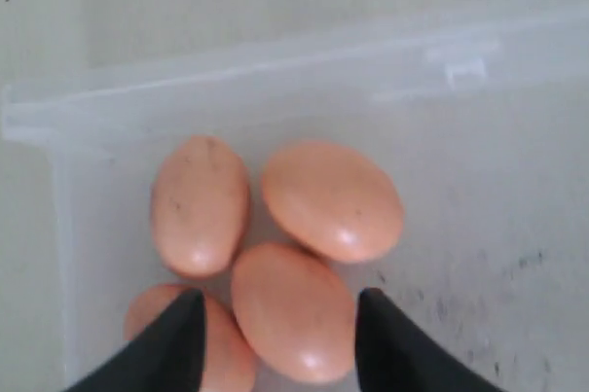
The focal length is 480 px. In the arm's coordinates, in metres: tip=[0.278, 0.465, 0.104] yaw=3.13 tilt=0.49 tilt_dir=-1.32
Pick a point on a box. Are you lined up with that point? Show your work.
Box: at (266, 81)
Spot straight below the gripper: (299, 299)
Gap right in the image: about -0.018 m
Gap up in the image: about 0.094 m
Image right, in the arm's axes = (cos(yaw), sin(yaw)) = (cos(3.13), sin(3.13)) = (-1.000, 0.012)
Image up, in the arm's axes = (-sin(yaw), cos(yaw)) = (-0.012, -1.000)
Move = gap right * image right + gap up * image up = -0.018 * (-1.000, 0.012) + 0.094 * (-0.012, -1.000) = (0.017, -0.094) m
New position = tip + move = (0.278, 0.465) + (0.017, -0.094) = (0.295, 0.371) m
Distance to move = sqrt(0.017^2 + (-0.094)^2) = 0.096 m
Lined up (within 0.02 m)? 0.096 >= 0.02, so no
